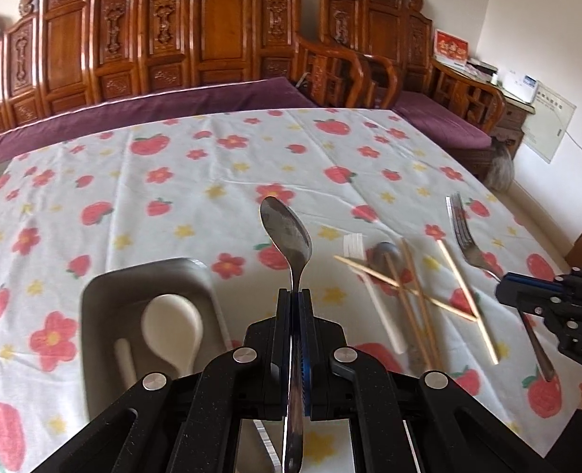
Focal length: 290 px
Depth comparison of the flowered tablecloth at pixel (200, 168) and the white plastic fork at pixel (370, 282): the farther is the flowered tablecloth.
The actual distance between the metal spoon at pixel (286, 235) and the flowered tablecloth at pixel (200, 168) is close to 35 cm.
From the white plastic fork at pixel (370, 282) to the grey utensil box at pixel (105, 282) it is 27 cm.
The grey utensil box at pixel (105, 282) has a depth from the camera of 22 cm.
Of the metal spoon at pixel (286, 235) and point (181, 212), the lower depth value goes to the metal spoon at pixel (286, 235).
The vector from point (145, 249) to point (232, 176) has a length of 18 cm.
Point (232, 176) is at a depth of 43 cm.
